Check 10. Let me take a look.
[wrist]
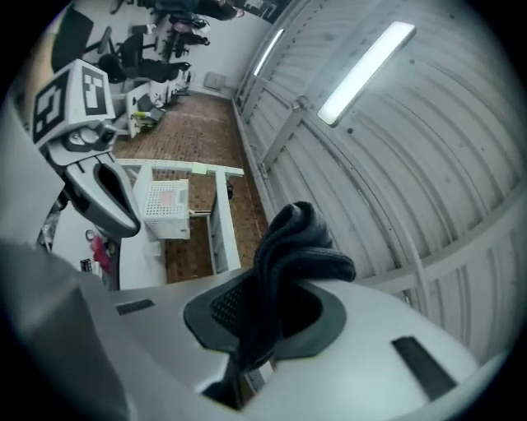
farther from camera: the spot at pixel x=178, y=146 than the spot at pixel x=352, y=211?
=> yes
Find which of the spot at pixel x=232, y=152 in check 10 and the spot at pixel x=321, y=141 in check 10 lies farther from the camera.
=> the spot at pixel x=232, y=152 in check 10
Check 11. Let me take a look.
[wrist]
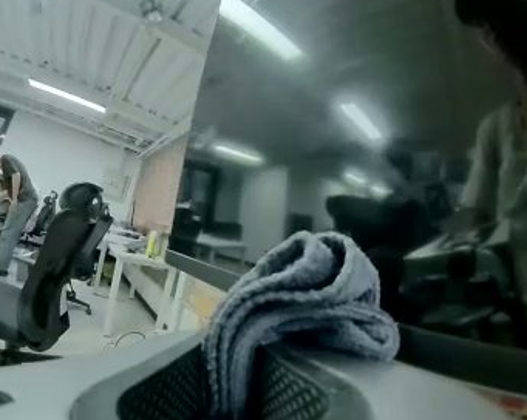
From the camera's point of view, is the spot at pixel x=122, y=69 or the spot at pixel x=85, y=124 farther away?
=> the spot at pixel x=85, y=124
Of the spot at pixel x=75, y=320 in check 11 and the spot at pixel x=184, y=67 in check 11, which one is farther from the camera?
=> the spot at pixel x=184, y=67 in check 11
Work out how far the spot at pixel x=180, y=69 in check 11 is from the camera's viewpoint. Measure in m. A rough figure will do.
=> 2.4 metres
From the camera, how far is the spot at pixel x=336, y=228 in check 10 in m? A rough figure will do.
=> 1.1 metres
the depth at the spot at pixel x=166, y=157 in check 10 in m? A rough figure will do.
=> 1.3 metres
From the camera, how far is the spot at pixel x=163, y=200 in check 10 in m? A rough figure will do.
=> 0.5 metres
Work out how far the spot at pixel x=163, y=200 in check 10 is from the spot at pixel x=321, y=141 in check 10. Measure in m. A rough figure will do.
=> 1.5 metres
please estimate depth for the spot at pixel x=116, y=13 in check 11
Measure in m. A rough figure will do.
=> 1.4 metres
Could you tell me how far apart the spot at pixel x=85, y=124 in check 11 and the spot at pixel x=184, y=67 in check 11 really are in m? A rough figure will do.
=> 2.8 metres
